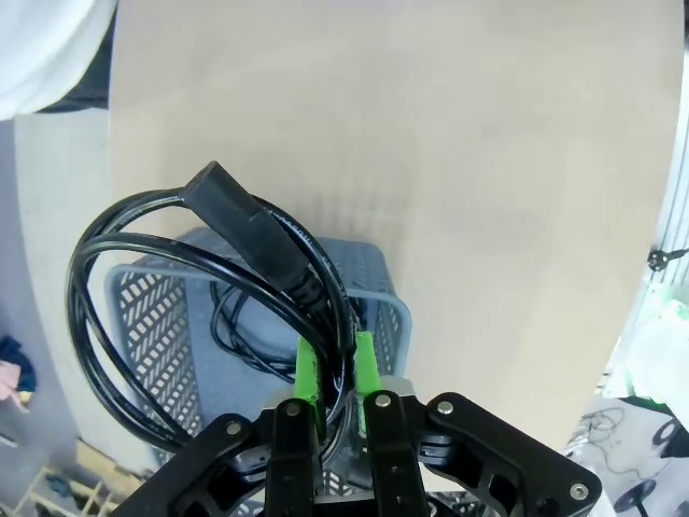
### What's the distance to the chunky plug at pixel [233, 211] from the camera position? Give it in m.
0.108

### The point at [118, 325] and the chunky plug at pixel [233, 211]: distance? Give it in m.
0.224

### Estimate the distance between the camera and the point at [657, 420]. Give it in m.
1.625

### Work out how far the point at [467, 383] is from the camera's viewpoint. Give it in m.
0.420

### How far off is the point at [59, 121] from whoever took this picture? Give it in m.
1.097

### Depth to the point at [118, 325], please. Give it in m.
0.267

